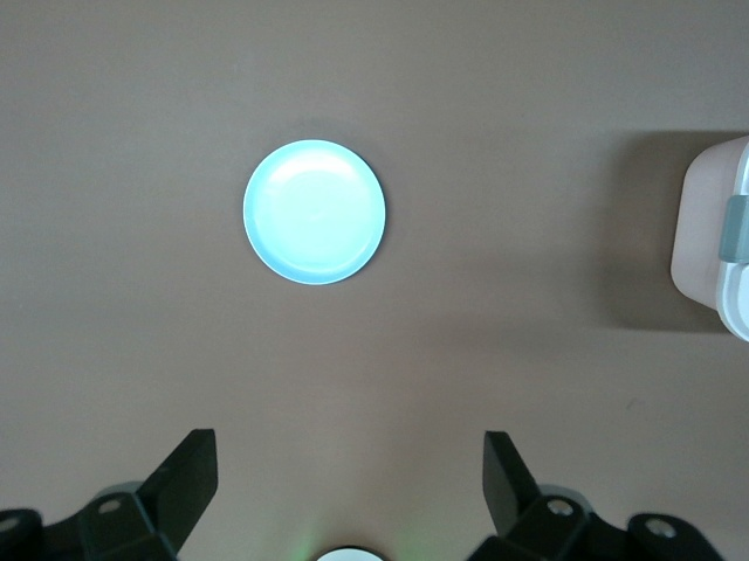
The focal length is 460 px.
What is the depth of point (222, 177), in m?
0.601
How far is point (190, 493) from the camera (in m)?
0.130
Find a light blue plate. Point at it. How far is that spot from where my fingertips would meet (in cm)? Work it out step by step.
Where the fingertips would meet: pixel (349, 456), depth ≈ 16.4 cm
Light blue plate: pixel (313, 198), depth ≈ 59.3 cm
Forward = object depth - fingertip depth = 59.3 - 16.4 = 42.9 cm
Right of the fingertips ≈ -7.5 cm
Down from the fingertips ≈ -17.7 cm
Straight-line distance = sqrt(forward^2 + right^2 + down^2) = sqrt(42.9^2 + (-7.5)^2 + (-17.7)^2) = 47.0 cm
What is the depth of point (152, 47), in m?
0.573
